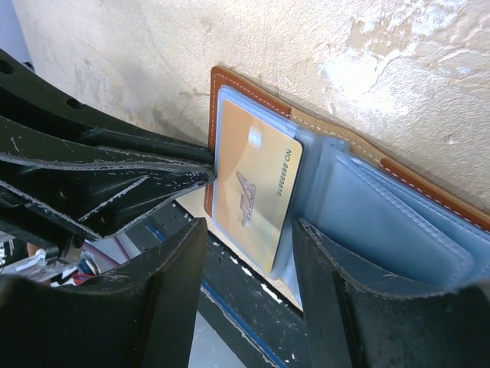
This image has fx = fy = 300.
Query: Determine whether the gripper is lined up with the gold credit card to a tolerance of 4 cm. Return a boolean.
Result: true
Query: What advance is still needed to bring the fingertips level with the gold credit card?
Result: approx. 2 cm
